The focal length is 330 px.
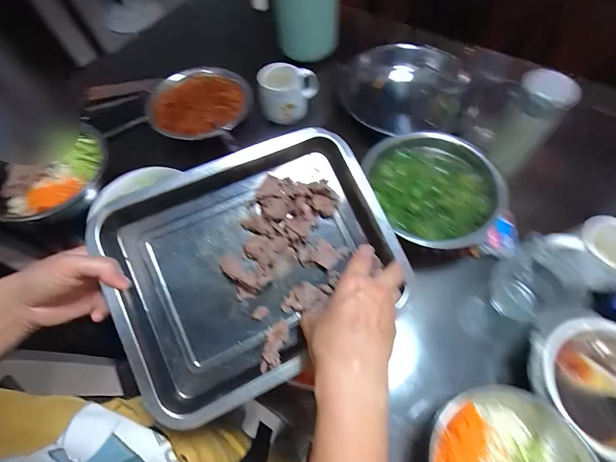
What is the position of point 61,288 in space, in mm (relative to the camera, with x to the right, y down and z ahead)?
(-227, 53, 308)

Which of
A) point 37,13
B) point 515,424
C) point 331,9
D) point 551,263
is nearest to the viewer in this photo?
point 515,424

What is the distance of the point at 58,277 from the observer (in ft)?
0.995

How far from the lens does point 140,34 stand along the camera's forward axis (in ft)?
6.702

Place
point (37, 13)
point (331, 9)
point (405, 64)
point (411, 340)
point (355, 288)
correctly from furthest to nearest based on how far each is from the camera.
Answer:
1. point (37, 13)
2. point (331, 9)
3. point (405, 64)
4. point (411, 340)
5. point (355, 288)

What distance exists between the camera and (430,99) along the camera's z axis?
28.96 inches

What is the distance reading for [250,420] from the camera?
0.632 meters

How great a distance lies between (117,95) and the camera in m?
0.765

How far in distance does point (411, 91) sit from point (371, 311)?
2.093 ft

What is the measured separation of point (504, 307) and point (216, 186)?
0.474 m

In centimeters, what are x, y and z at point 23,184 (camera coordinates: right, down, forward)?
(-51.2, -8.4, 60.3)

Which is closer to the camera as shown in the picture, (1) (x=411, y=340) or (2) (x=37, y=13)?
(1) (x=411, y=340)

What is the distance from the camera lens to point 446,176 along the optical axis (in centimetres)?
57.7

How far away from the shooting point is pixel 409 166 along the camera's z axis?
1.917 feet

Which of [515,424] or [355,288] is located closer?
[355,288]

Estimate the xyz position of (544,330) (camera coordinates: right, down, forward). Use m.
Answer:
(0.310, 0.131, 0.440)

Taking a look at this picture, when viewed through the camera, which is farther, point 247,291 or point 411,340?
point 411,340

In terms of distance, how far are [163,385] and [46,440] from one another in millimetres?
92

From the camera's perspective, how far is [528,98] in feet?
1.485

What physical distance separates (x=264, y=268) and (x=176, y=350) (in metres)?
0.122

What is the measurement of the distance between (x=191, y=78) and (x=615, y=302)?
844 mm

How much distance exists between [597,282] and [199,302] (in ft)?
1.751

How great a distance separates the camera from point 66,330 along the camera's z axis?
724 millimetres
